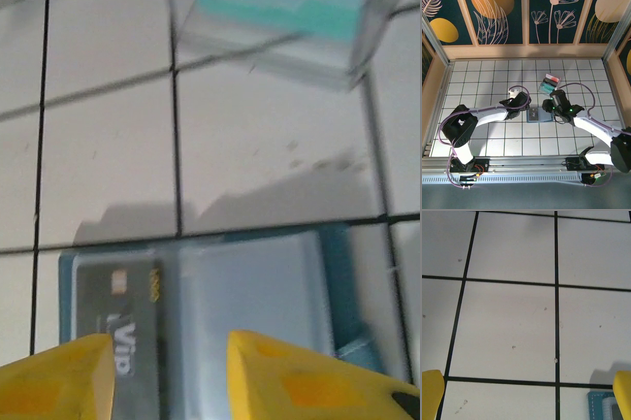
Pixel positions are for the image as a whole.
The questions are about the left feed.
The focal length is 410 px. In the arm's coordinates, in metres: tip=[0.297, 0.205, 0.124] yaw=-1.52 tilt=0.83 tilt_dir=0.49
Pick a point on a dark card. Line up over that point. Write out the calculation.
Dark card: pixel (124, 338)
Where the gripper would land: (271, 332)
Error right in the picture ≈ -0.074 m
Error up in the picture ≈ -0.002 m
Picture right, in the arm's axes = (cos(yaw), sin(yaw)) = (cos(-1.52), sin(-1.52)) = (0.051, -0.999)
Picture up, in the arm's axes = (-sin(yaw), cos(yaw)) = (0.999, 0.051)
Move = error right * picture right + error up * picture up = -0.074 * (0.051, -0.999) + (-0.002) * (0.999, 0.051) = (-0.006, 0.074) m
Target = tip + move = (0.297, 0.205) + (-0.006, 0.074) = (0.291, 0.279) m
Distance to move = sqrt((-0.006)^2 + 0.074^2) = 0.074 m
Lined up already (within 0.02 m)? 0.074 >= 0.02, so no
